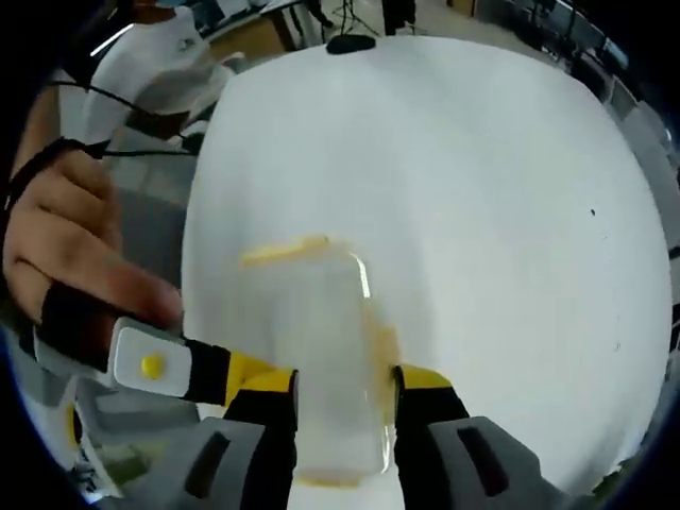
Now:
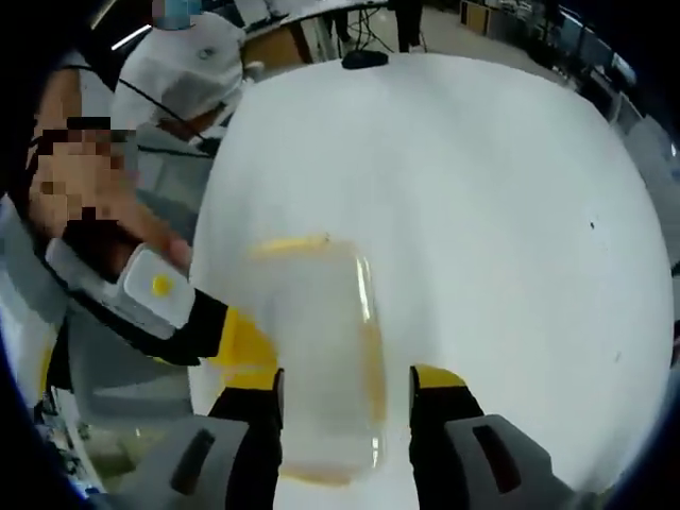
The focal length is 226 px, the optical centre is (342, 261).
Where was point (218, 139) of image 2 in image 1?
[200, 135]
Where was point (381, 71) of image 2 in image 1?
[369, 56]
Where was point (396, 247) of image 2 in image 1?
[395, 244]
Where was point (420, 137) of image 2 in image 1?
[413, 125]
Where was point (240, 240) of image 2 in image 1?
[232, 245]
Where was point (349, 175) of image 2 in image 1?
[340, 170]
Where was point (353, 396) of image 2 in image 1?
[359, 397]
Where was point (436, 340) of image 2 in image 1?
[438, 338]
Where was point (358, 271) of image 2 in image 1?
[360, 272]
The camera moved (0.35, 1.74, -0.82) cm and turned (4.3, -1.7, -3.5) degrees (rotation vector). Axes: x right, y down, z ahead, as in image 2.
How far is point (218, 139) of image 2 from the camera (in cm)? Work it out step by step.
In image 1: (200, 135)
Lens distortion: too large to triangulate
Depth ≈ 49.3 cm
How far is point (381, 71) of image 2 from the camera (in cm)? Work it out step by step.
In image 1: (369, 56)
Lens distortion: too large to triangulate
Depth ≈ 32.7 cm
